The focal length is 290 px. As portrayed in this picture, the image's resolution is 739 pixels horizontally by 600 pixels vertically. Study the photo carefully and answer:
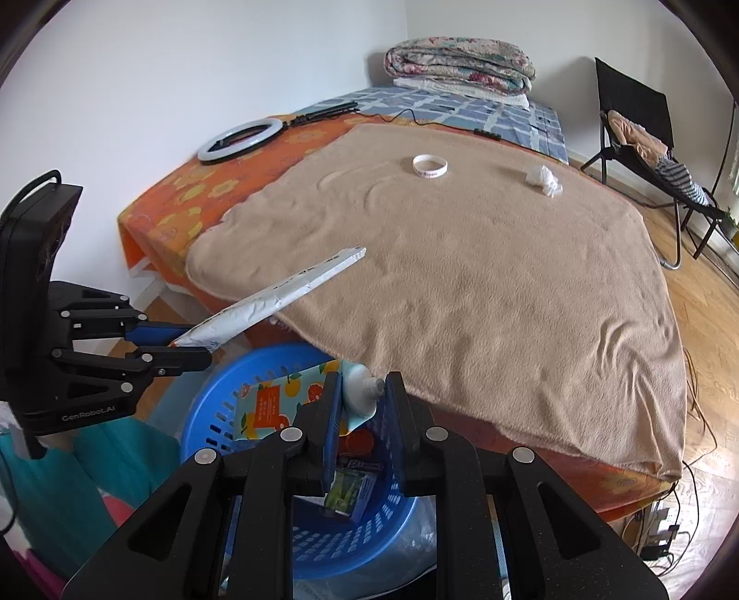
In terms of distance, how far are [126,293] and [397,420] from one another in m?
0.90

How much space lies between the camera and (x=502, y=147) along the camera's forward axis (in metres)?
0.45

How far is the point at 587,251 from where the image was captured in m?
0.28

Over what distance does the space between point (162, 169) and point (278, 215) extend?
587mm

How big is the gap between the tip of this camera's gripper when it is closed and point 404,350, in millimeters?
100

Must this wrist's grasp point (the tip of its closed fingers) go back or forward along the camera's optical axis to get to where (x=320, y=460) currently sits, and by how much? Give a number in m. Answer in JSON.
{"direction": "back", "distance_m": 0.059}

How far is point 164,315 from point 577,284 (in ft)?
3.03

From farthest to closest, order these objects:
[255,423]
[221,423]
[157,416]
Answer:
[157,416] > [221,423] > [255,423]

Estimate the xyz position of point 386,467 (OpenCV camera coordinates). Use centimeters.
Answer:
(3.5, 24.6, 38.4)

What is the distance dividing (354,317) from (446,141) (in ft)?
1.43

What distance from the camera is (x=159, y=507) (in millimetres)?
42

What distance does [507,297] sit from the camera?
24.4cm

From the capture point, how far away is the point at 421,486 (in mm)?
65

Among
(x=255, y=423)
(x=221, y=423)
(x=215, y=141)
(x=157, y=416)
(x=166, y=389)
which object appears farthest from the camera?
(x=215, y=141)

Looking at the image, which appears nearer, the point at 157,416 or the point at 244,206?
the point at 244,206

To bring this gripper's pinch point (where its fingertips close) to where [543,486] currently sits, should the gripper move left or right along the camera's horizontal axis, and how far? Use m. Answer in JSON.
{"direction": "right", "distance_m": 0.046}

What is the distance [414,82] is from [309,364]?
139.3 cm

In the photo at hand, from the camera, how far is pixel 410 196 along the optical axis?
0.35 meters

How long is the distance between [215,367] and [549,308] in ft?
2.02

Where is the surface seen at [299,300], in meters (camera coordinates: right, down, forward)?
(-0.058, -0.005, 0.256)

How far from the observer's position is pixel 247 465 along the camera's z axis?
0.07 metres

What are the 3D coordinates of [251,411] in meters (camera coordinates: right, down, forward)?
(-0.065, 0.061, 0.148)

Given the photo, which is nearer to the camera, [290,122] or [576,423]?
[576,423]

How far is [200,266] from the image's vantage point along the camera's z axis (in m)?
0.31

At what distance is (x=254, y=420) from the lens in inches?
5.63

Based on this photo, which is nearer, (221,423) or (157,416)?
(221,423)

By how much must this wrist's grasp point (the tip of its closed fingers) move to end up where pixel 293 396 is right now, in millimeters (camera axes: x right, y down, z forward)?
(-36, 9, 6)
